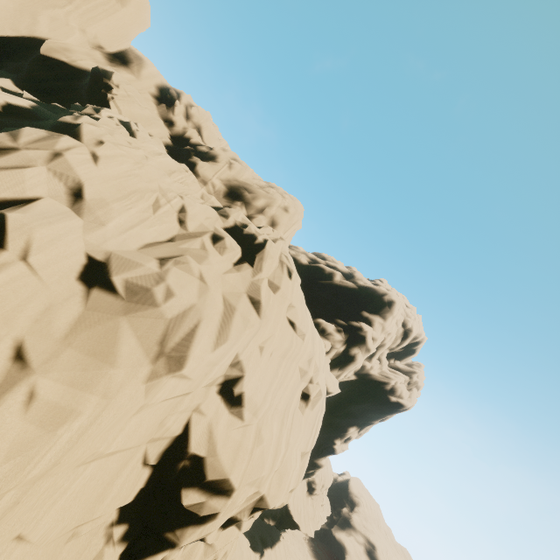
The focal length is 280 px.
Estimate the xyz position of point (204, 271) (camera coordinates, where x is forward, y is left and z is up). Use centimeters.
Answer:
(1118, 302, 33)

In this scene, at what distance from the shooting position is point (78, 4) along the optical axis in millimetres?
21234

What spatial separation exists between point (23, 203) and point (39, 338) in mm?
4820

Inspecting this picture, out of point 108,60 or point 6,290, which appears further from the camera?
point 108,60

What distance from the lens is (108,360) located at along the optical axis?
7.20m

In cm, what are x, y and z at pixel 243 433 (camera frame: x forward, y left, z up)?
(1105, 143, -606)

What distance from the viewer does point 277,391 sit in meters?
12.9

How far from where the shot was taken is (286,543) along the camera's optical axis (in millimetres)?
49250

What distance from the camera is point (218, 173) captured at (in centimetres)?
2261

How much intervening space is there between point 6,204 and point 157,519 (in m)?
11.1

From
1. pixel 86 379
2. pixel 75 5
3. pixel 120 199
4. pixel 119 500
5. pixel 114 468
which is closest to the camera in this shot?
pixel 86 379

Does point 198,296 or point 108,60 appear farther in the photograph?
point 108,60

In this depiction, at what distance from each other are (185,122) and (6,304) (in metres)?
26.2

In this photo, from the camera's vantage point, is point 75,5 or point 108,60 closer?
point 75,5

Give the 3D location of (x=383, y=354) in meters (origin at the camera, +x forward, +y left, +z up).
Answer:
(38.41, -14.22, -10.26)

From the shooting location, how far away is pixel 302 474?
47.6 feet

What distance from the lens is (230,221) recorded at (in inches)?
668

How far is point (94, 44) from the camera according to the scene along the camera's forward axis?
24.2 m

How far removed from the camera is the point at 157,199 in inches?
518

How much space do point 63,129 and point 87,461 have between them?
12.2 meters

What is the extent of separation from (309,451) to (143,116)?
1017 inches

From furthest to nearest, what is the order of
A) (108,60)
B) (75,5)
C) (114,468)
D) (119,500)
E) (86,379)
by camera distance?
(108,60) → (75,5) → (119,500) → (114,468) → (86,379)

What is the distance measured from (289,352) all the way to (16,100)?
53.1ft
